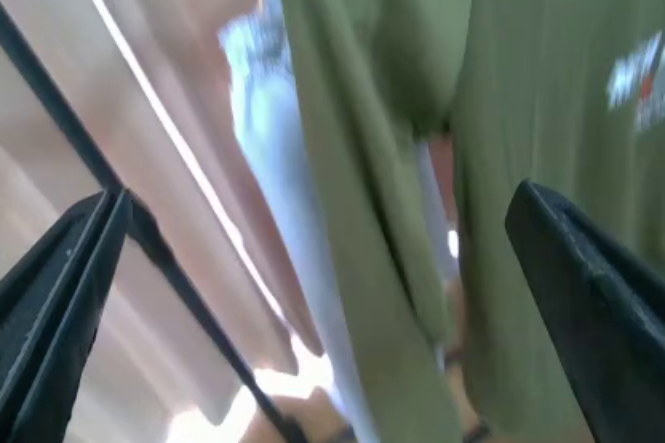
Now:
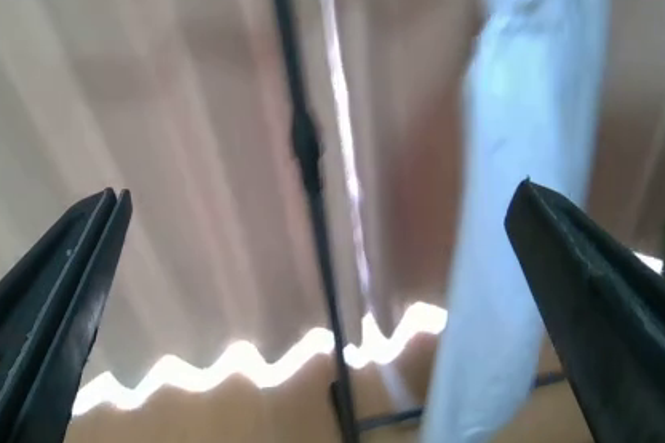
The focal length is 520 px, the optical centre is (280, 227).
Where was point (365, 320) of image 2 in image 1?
[294, 345]
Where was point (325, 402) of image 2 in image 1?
[282, 442]
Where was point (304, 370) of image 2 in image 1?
[255, 419]
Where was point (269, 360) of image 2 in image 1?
[216, 422]
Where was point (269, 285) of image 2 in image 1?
[186, 349]
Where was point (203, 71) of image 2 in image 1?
[34, 172]
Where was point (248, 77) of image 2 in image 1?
[82, 164]
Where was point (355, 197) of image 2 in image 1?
[238, 238]
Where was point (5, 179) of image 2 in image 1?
out of view
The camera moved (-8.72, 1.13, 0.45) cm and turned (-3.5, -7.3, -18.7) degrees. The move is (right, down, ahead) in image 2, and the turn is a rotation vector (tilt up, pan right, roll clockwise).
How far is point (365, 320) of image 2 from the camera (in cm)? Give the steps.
In image 1: (294, 345)
Lens distortion: small
Without the rotation = (294, 345) rotated by (3.5, 7.3, 18.7) degrees = (326, 322)
Disparity in x = 326 - 365 = -39 px
Pixels from centre = 326 - 280 = 46 px
Depth = (focal length * move right - pixels from centre * move ahead) / disparity = (520 * (-8.72) - 46 * 0.45) / (-39) = (-4534.4 - 20.7) / (-39) = -4555.1 / (-39) = 116.8 cm
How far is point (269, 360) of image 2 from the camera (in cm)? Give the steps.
In image 1: (216, 422)
Lens distortion: small
Without the rotation = (216, 422) rotated by (3.5, 7.3, 18.7) degrees = (230, 365)
Disparity in x = 230 - 269 = -39 px
Pixels from centre = 230 - 280 = -50 px
Depth = (focal length * move right - pixels from centre * move ahead) / disparity = (520 * (-8.72) - (-50) * 0.45) / (-39) = (-4534.4 - (-22.5)) / (-39) = -4511.9 / (-39) = 115.7 cm
